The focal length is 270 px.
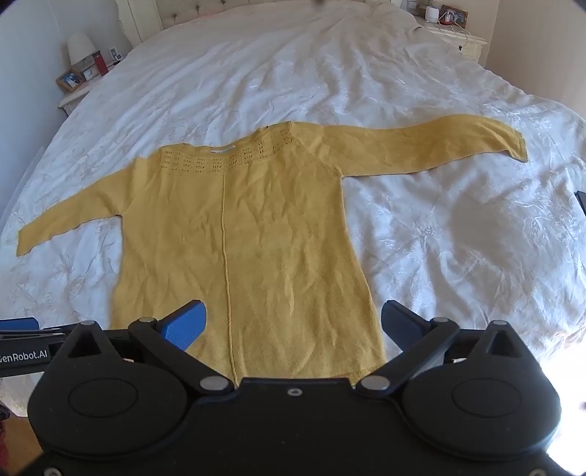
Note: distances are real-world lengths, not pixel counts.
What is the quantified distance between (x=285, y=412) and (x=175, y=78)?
1021mm

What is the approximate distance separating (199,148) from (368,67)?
57.2 cm

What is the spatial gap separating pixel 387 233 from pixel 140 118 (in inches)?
29.02

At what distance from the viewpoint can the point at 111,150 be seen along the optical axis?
1.922 ft

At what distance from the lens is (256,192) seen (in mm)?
468

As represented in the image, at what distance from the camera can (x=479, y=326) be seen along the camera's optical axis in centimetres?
30.5

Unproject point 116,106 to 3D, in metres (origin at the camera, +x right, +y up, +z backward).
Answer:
(-0.632, 0.471, -0.715)

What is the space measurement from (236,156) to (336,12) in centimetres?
113.2

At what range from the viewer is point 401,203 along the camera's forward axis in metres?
0.434

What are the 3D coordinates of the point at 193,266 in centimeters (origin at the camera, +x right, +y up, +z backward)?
(-16.1, -3.9, -40.6)

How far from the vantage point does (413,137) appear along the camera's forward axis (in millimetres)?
486

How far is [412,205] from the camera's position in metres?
0.429

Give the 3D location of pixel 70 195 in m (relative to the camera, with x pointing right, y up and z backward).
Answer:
(-0.582, 0.116, -0.513)

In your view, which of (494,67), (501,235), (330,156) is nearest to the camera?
(501,235)

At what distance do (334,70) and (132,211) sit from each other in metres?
0.673

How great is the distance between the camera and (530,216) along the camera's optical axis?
0.325 metres

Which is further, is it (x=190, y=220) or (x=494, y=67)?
(x=494, y=67)

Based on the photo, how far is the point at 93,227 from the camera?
456mm

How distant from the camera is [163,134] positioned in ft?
1.928

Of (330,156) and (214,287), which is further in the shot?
(330,156)

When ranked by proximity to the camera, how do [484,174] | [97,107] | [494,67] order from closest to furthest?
1. [484,174]
2. [97,107]
3. [494,67]

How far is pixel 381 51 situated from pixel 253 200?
77.2 centimetres
